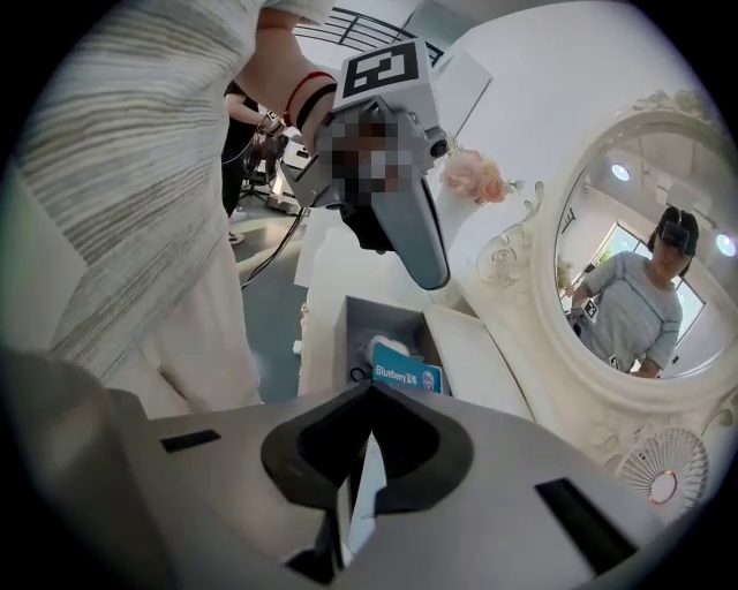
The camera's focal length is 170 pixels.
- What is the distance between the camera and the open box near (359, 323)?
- Approx. 241 millimeters
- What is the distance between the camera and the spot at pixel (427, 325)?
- Approx. 239 millimeters
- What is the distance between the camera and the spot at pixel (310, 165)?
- Approx. 128 millimeters
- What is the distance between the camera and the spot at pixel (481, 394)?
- Approx. 172 millimeters
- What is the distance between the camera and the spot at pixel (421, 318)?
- Approx. 253 millimeters
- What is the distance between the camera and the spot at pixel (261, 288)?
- Approx. 1164 millimeters
